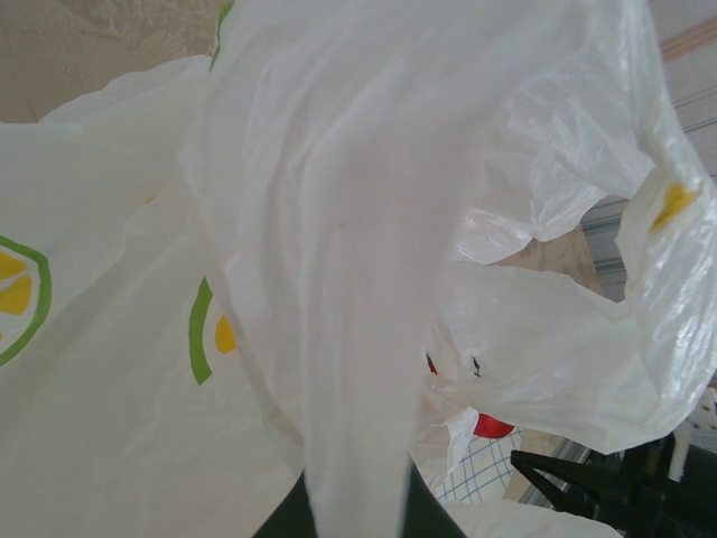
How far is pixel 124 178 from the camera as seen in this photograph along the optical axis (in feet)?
0.865

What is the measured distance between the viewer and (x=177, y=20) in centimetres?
31.3

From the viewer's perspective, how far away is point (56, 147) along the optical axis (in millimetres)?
245

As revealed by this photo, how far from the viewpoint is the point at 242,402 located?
28.4 cm

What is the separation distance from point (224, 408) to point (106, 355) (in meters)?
0.077

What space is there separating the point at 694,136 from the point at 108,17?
731 mm

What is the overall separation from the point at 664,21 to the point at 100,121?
723 mm

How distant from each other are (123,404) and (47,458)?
41mm

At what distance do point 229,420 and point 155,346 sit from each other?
6.6 cm

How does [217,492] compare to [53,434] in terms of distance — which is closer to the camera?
[53,434]

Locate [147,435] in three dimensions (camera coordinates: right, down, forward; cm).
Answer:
(-11.9, 9.7, 24.9)

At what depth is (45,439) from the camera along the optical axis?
0.221 metres

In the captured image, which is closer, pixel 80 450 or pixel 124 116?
pixel 80 450

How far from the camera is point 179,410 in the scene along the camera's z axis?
26.3 centimetres

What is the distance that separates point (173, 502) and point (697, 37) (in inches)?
31.38

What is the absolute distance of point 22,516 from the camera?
213 millimetres

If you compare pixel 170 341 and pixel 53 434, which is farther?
pixel 170 341

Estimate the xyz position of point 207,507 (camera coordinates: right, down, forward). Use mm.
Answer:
(-88, 144, 259)

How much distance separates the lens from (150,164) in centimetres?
27.1

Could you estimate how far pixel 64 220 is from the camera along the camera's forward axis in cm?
24.0

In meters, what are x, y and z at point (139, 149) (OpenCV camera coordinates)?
(-0.134, -0.073, 0.270)
